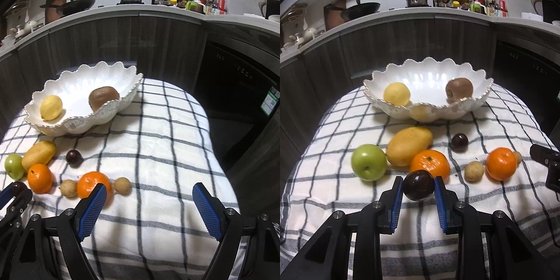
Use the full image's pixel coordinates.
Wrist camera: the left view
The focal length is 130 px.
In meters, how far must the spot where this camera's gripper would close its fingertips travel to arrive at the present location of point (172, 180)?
0.07

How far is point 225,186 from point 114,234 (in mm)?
181

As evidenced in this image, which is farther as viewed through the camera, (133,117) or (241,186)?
(241,186)

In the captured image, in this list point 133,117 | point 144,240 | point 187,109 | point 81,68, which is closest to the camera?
point 144,240

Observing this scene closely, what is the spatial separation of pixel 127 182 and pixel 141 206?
3.7 centimetres

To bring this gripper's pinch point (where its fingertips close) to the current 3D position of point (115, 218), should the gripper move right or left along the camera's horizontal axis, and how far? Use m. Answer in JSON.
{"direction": "left", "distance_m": 0.043}

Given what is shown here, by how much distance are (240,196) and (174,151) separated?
38.5 cm

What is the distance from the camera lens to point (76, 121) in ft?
0.60

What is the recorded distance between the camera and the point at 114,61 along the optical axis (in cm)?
73.3

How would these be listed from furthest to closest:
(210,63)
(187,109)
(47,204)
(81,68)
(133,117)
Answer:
(210,63) > (81,68) > (187,109) > (133,117) > (47,204)

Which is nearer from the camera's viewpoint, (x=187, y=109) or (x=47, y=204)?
(x=47, y=204)

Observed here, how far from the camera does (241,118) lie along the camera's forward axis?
383mm

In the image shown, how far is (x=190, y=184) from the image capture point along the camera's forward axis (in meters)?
0.18

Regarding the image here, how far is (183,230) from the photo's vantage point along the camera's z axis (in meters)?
0.13

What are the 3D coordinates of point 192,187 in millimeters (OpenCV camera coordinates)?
(76, 70, 175)

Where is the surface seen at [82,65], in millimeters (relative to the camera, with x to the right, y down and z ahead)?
(-186, -237, 344)

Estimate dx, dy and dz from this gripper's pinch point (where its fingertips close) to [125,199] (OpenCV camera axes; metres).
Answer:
(-0.030, 0.035, 0.039)

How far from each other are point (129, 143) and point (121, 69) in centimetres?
23.0

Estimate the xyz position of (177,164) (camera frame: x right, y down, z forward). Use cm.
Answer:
(5.9, 3.8, 20.3)

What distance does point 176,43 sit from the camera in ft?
2.04

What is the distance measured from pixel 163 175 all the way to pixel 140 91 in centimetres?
25.2

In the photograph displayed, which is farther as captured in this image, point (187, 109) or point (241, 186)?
point (241, 186)

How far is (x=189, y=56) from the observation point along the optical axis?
67.4 cm

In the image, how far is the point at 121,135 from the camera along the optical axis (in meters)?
0.24

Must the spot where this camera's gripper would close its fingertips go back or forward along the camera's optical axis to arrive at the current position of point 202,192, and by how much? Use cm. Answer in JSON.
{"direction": "back", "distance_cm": 3.9}

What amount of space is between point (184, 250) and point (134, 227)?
2.81 inches

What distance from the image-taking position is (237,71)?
35.9 cm
